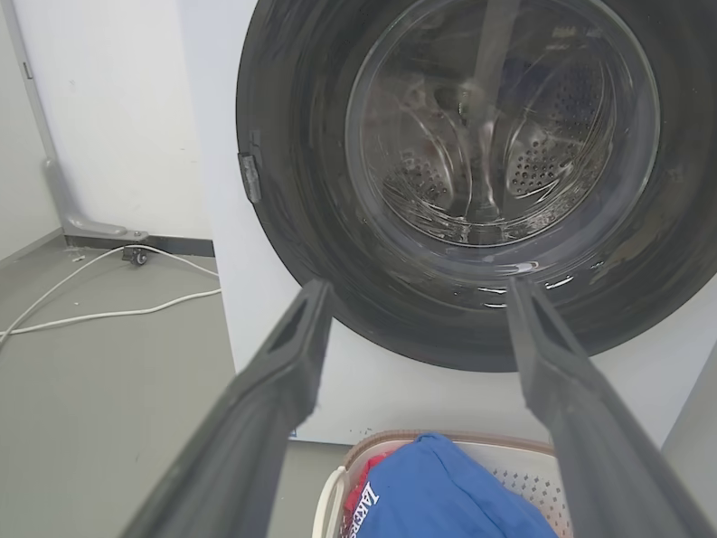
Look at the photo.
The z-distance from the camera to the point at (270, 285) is 55 cm.
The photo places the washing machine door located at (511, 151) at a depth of 46 cm.
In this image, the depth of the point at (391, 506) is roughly 48 cm.
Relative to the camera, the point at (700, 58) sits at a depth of 32 cm.
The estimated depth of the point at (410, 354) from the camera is 51 cm.
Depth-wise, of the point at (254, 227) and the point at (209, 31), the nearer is the point at (209, 31).
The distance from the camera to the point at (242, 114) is 42 cm.
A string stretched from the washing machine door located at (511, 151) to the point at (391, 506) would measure 40 cm.
